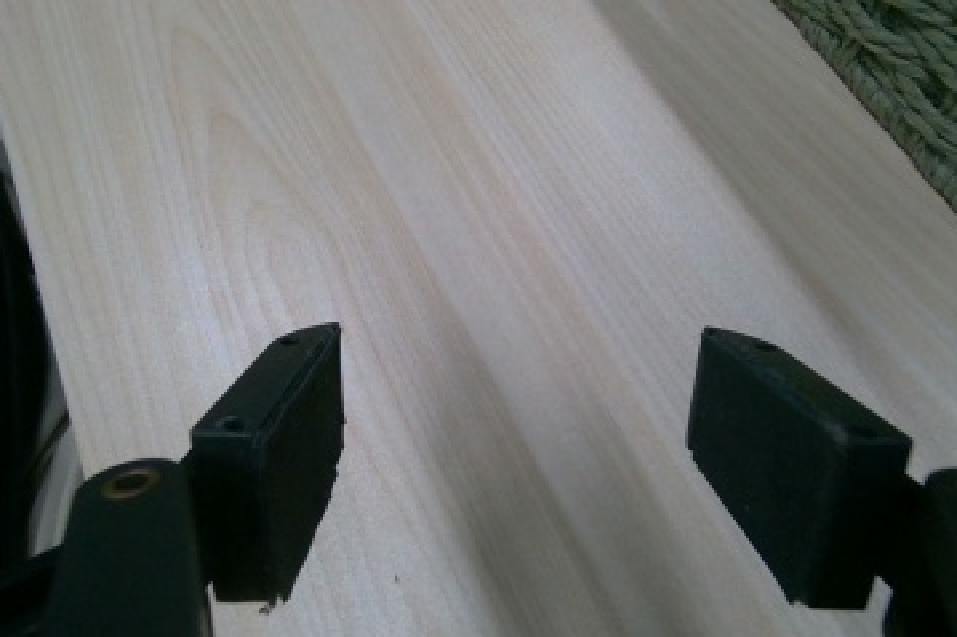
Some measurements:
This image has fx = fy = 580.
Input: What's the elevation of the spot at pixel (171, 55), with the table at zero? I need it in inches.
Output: 0.0in.
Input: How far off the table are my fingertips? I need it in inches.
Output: 1.3in.
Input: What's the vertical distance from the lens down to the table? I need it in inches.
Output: 5.6in.
